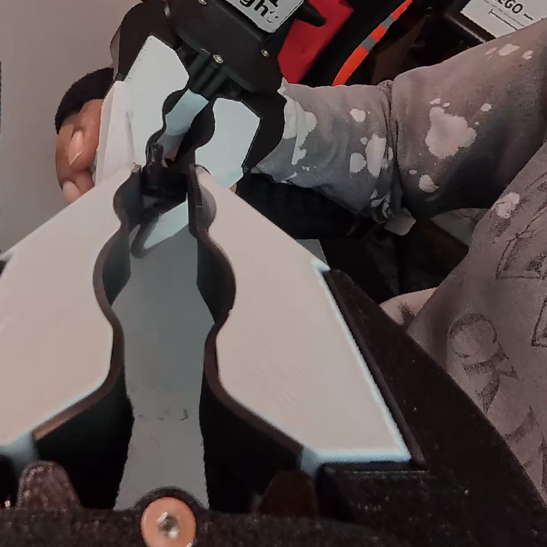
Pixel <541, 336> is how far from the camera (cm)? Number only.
27.0
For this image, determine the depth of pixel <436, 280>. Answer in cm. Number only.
178.4
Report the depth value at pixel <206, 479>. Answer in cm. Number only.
22.5
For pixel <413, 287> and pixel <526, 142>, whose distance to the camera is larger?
pixel <413, 287>
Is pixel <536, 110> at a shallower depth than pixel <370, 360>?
nope
